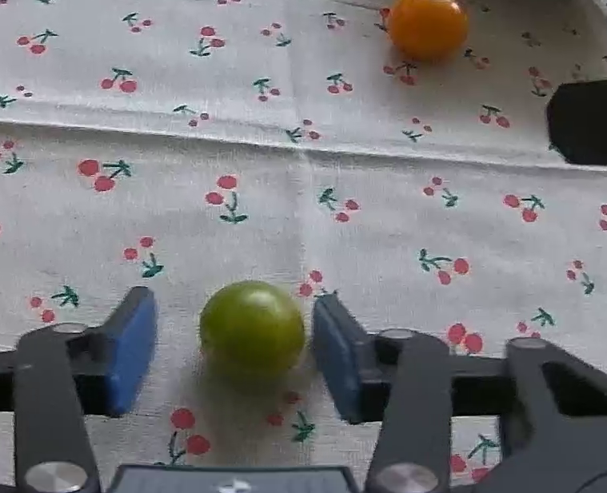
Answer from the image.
[INFO] pixel (216, 274) depth estimate (cm): 17.8
[INFO] depth at pixel (353, 371) (cm): 10.6
[INFO] pixel (591, 53) camera distance (cm): 27.9
[INFO] distance from camera to pixel (595, 109) (cm): 11.7
[INFO] pixel (215, 359) z-depth (cm): 15.2
[INFO] depth reading for pixel (318, 239) (cm): 19.1
